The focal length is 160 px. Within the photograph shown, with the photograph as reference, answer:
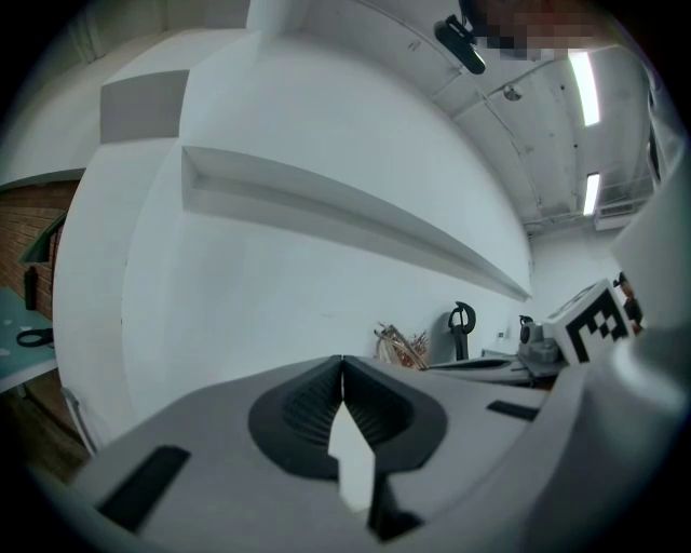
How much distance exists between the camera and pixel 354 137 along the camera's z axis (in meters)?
0.52

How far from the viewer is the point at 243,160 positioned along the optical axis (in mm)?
379

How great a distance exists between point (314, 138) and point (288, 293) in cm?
53.5

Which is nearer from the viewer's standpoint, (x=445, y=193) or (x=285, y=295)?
(x=285, y=295)

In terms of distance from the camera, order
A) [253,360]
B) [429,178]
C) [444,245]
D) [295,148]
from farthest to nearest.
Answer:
[444,245], [429,178], [253,360], [295,148]

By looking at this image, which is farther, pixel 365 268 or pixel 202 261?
pixel 365 268

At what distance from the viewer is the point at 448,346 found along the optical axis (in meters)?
0.93

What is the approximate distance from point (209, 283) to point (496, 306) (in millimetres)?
2319

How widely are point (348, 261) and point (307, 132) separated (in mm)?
496

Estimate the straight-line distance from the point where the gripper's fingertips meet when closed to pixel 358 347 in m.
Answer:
0.58

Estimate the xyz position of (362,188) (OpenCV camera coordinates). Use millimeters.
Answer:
(58, -298, 509)

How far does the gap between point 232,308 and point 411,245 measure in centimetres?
83.5

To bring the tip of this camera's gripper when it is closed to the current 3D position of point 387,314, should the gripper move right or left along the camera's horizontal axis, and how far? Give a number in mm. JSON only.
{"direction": "right", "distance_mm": 181}

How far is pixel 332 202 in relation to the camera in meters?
0.61

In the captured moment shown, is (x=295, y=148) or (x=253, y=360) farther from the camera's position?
(x=253, y=360)

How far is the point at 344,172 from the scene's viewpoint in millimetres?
485

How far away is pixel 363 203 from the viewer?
1.932ft

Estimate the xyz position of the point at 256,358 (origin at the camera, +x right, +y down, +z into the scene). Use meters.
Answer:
(-0.296, 0.273, 0.473)

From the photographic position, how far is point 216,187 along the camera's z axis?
1.448ft

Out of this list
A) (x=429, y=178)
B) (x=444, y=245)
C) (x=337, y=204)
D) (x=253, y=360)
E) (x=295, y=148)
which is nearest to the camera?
(x=295, y=148)

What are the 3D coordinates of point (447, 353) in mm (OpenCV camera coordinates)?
(679, 512, 917)

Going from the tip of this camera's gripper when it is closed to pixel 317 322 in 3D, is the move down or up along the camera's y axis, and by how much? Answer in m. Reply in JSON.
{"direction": "down", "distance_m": 0.113}

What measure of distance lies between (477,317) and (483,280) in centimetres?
34.8

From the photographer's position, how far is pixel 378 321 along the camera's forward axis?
2.252 ft

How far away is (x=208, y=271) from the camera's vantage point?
42.9cm

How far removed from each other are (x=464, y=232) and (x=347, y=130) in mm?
816

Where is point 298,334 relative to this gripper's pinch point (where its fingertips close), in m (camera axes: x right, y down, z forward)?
(-0.170, 0.149, 0.431)
